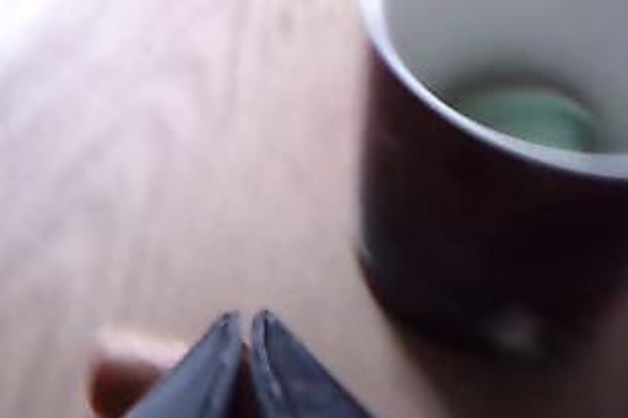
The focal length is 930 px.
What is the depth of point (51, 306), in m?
0.23
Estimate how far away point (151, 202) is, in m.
0.26
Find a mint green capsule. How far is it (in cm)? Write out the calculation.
Location: (531, 117)
Edge pixels: (462, 93), (597, 131)
Size in the image = sqrt((597 - 462)^2 + (131 - 93)^2) = 140 px
True size ≈ 3.4 cm
Depth = focal length * true size / size in the image = 930 * 3.4 / 140 = 22.6 cm
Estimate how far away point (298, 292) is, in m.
0.24
